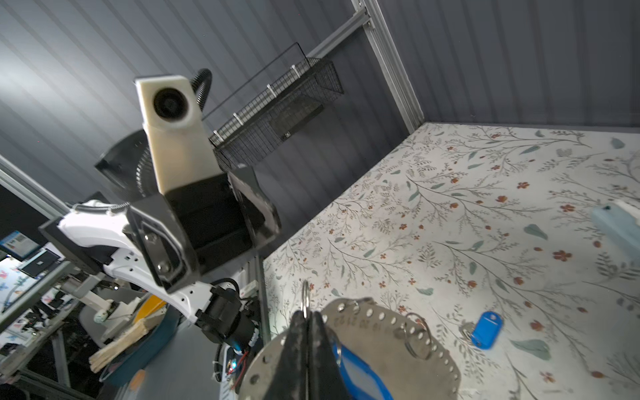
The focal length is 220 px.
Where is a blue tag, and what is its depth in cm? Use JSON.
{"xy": [490, 324], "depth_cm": 28.8}
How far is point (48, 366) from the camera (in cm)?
216.0
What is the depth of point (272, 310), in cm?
55.9
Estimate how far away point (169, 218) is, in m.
0.13
